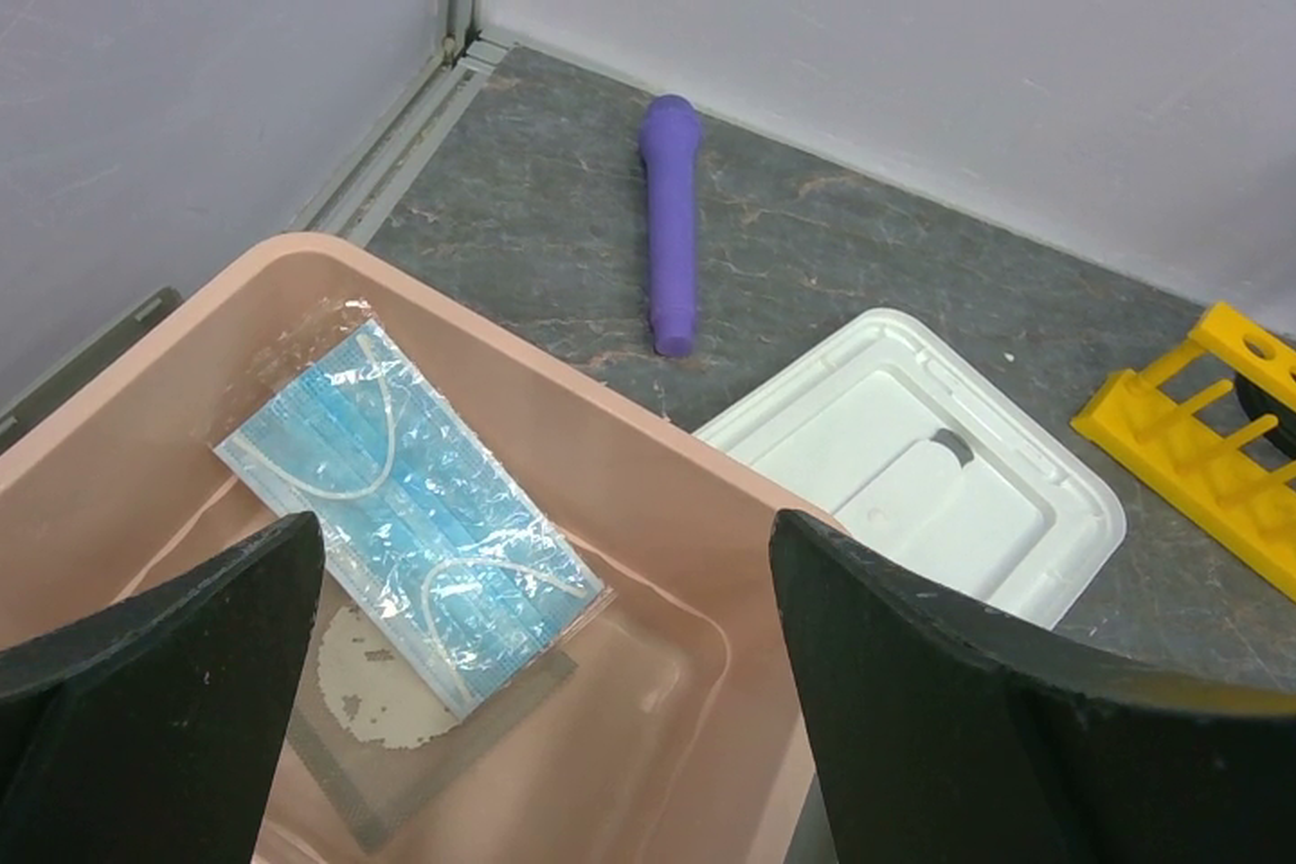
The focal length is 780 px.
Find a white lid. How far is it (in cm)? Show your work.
Position in the image: (879, 427)
Edge pixels: (789, 366), (1099, 566)
Size in the image = sqrt((1099 - 789)^2 + (566 - 366)^2) = 369 px
Real size ≈ 22.8 cm
Depth = focal length * real size / size in the image = 780 * 22.8 / 369 = 48.2 cm
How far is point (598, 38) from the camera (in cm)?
69.0
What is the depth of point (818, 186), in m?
0.650
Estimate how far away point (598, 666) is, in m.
0.403
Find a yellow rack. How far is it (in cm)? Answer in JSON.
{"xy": [1241, 499], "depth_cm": 52.7}
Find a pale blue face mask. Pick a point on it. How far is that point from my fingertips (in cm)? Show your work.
Where the fingertips would meet: pixel (545, 532), depth ≈ 14.9 cm
Pale blue face mask: pixel (450, 558), depth ≈ 37.0 cm
Ahead = object depth - fingertip depth = 37.0 - 14.9 = 22.1 cm
Right of the fingertips ≈ -4.8 cm
Down from the fingertips ≈ 4.0 cm
Straight-line distance = sqrt(ahead^2 + right^2 + down^2) = sqrt(22.1^2 + (-4.8)^2 + 4.0^2) = 23.0 cm
